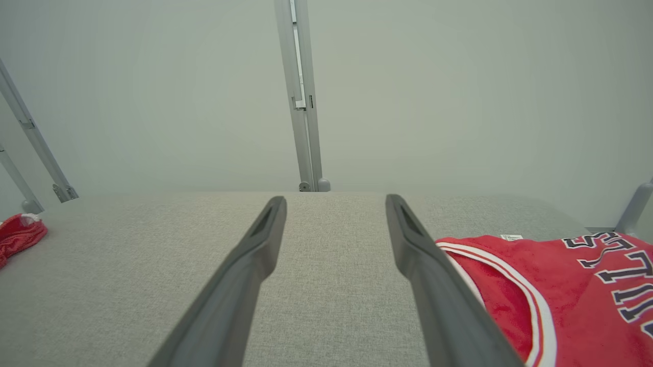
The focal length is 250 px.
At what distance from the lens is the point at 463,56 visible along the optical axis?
59.7cm

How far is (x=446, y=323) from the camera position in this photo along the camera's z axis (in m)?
0.060

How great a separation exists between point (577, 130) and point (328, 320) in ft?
2.643

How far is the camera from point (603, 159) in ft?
2.127

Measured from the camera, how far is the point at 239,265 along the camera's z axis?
7.4cm

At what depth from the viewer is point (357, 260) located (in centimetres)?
31.4

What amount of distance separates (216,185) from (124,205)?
37.0cm

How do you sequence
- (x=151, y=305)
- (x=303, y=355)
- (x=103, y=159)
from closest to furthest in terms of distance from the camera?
(x=303, y=355) → (x=151, y=305) → (x=103, y=159)

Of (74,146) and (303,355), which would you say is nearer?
(303,355)

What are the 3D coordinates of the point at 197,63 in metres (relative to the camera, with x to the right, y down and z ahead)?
(-0.353, -0.330, 0.688)

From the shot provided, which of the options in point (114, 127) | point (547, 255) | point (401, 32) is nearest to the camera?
point (547, 255)

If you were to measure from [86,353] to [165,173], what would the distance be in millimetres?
748

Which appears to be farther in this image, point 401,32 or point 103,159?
point 103,159

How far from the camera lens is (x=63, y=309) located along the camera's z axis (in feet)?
0.917

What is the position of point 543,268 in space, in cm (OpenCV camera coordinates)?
(21.5, 8.5, 24.0)

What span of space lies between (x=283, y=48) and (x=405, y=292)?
2.060 feet

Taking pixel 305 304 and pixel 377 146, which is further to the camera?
pixel 377 146

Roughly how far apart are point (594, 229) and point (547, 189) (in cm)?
23.3

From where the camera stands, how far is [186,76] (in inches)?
27.88

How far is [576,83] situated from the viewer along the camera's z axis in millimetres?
581

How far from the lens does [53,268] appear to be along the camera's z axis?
0.341 meters

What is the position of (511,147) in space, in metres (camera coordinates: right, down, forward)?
(0.509, -0.098, 0.676)

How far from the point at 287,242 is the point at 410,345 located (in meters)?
0.194
